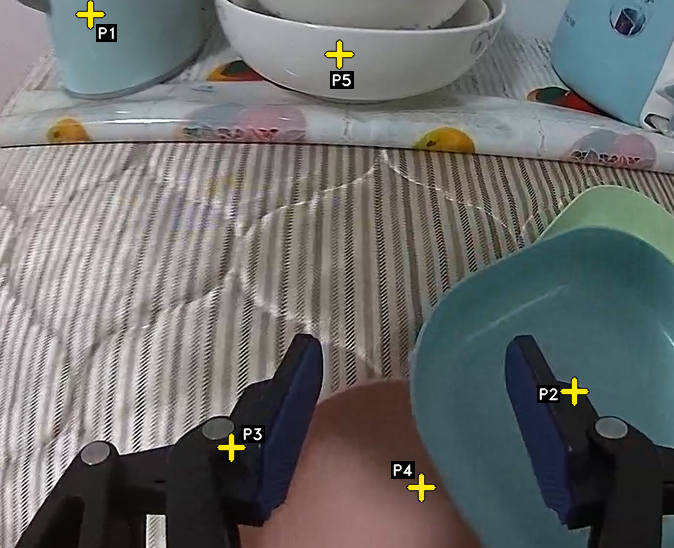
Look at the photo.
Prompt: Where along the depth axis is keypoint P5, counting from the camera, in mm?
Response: ~200mm.

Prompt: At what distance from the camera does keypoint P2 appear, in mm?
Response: ~85mm.

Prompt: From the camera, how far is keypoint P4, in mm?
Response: ~152mm.

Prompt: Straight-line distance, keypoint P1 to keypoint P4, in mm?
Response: ~324mm.

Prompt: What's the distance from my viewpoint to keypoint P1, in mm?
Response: ~216mm.

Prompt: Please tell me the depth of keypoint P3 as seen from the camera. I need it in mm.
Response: ~79mm.

